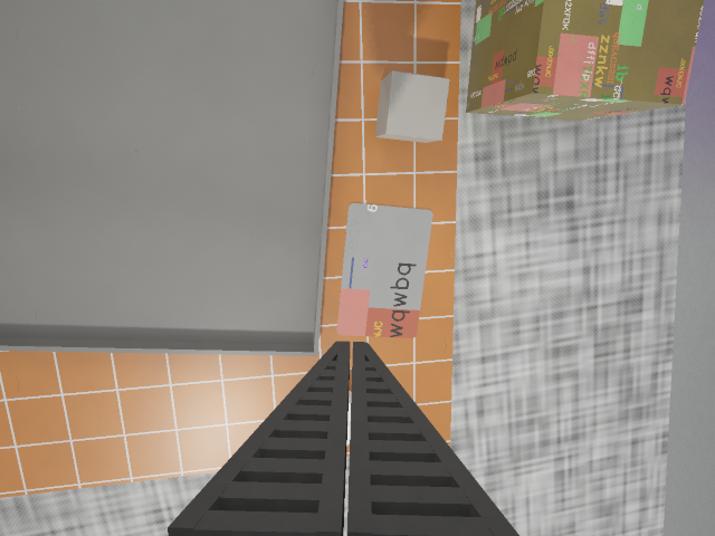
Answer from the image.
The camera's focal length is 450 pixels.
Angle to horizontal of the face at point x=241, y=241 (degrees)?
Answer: approx. 0°
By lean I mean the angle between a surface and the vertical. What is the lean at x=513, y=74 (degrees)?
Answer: approx. 0°
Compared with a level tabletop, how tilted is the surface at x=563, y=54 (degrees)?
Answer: approx. 0°
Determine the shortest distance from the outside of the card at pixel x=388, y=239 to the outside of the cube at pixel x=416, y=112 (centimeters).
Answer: approx. 4.0 cm
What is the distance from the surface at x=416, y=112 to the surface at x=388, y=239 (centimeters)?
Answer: approx. 8.0 cm
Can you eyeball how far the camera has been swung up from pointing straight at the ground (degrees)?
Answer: approx. 15°
